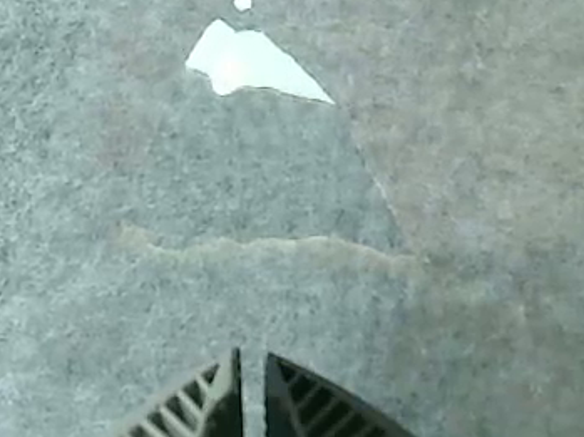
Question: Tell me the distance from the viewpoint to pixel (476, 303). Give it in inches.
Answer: Roughly 6.4 in.

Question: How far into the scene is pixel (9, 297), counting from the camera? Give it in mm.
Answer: Roughly 196 mm.

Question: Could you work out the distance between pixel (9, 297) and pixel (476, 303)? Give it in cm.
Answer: Roughly 11.8 cm.

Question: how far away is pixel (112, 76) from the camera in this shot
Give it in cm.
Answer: Roughly 20.5 cm.

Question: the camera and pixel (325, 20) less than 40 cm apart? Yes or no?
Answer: Yes.

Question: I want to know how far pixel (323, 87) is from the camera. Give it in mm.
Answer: Roughly 187 mm.

